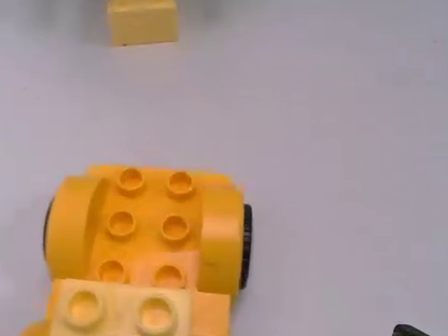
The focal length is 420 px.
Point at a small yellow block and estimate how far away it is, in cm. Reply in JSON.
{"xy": [141, 3], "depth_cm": 19.0}
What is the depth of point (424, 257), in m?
0.142
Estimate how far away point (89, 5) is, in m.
0.222
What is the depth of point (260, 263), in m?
0.143
